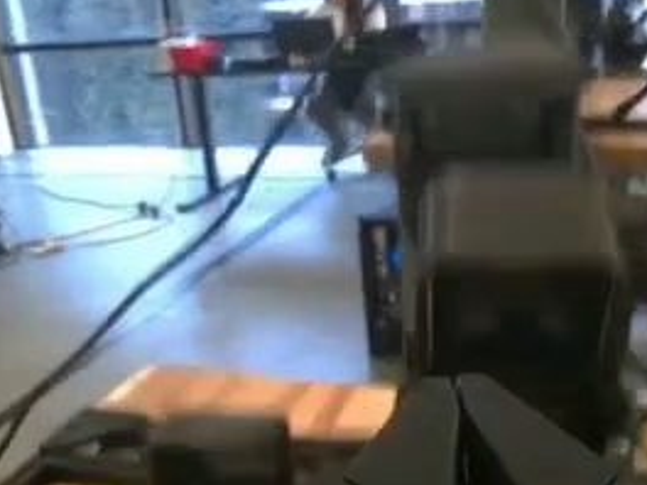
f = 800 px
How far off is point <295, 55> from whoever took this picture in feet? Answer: Approx. 12.7 ft.
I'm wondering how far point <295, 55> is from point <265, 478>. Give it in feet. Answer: Approx. 12.4 ft.
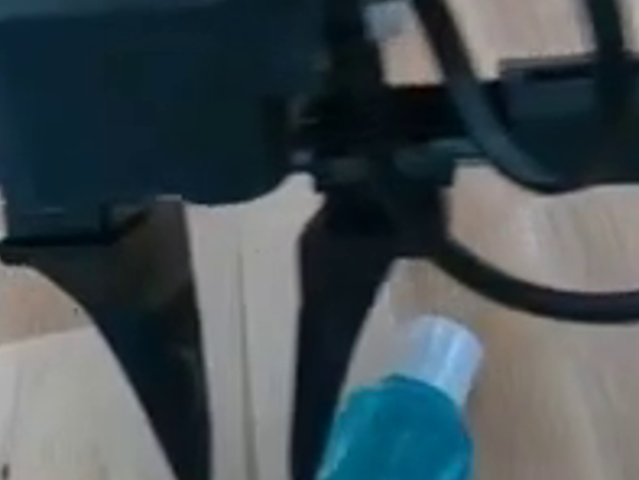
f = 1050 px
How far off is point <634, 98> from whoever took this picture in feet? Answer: Approx. 0.6 ft.
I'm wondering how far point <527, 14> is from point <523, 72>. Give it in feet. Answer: Approx. 0.6 ft.
